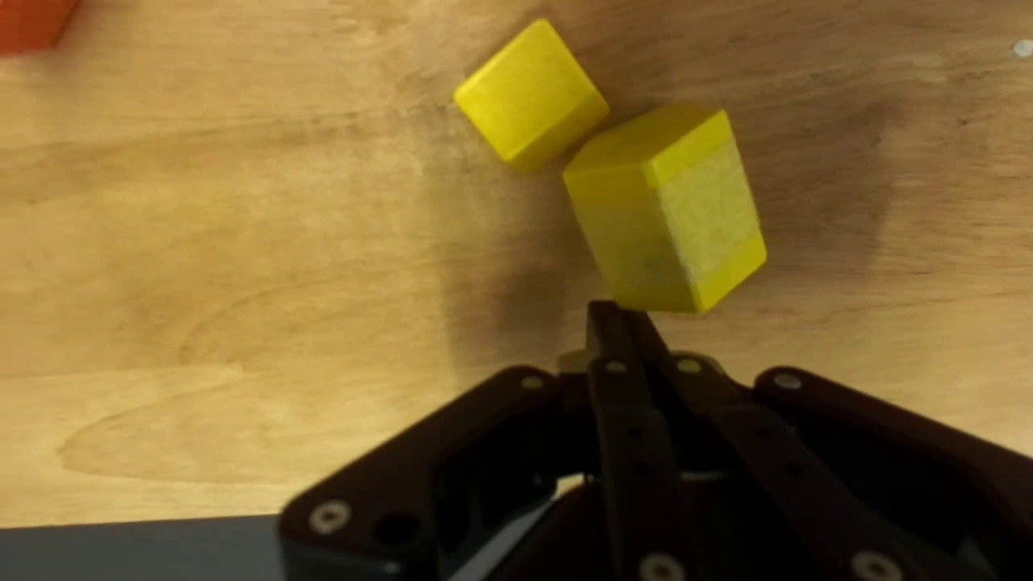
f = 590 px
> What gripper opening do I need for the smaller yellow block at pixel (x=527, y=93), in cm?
about 2.8 cm
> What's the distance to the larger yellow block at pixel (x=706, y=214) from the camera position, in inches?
about 4.9 in
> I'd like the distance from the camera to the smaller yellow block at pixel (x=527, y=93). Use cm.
about 13.9 cm
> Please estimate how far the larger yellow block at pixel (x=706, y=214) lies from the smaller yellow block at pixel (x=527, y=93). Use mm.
about 50 mm
